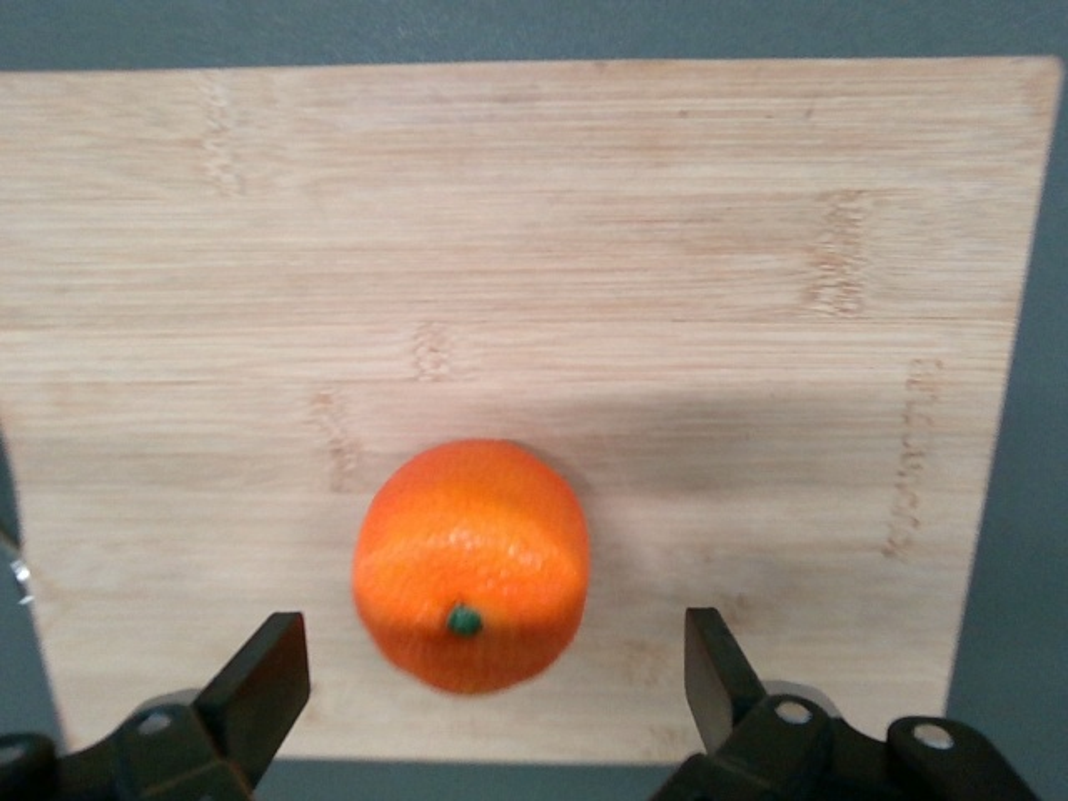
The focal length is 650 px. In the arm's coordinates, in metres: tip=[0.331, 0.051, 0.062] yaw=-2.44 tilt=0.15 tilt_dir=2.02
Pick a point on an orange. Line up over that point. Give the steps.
Orange: at (473, 546)
Going straight down, the gripper lands at: (499, 647)
Gap right in the image ≈ -0.005 m
Gap up in the image ≈ 0.028 m
Image right, in the arm's axes = (cos(yaw), sin(yaw)) = (cos(-2.44), sin(-2.44)) = (-0.764, -0.645)
Image up, in the arm's axes = (-sin(yaw), cos(yaw)) = (0.645, -0.764)
Move = gap right * image right + gap up * image up = -0.005 * (-0.764, -0.645) + 0.028 * (0.645, -0.764) = (0.022, -0.018) m
Target = tip + move = (0.331, 0.051) + (0.022, -0.018) = (0.353, 0.033) m
Length of the move = sqrt(0.022^2 + (-0.018)^2) = 0.028 m
Lined up to begin with (within 0.02 m)? 0.028 >= 0.02, so no
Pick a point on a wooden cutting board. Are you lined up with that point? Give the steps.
Wooden cutting board: at (725, 284)
Going straight down, the gripper lands at: (499, 647)
Gap right in the image ≈ 0.067 m
Gap up in the image ≈ 0.089 m
Image right, in the arm's axes = (cos(yaw), sin(yaw)) = (cos(-2.44), sin(-2.44)) = (-0.764, -0.645)
Image up, in the arm's axes = (-sin(yaw), cos(yaw)) = (0.645, -0.764)
Move = gap right * image right + gap up * image up = 0.067 * (-0.764, -0.645) + 0.089 * (0.645, -0.764) = (0.006, -0.111) m
Target = tip + move = (0.331, 0.051) + (0.006, -0.111) = (0.337, -0.060) m
Length of the move = sqrt(0.006^2 + (-0.111)^2) = 0.111 m
Lined up (within 0.02 m)? 0.111 >= 0.02, so no
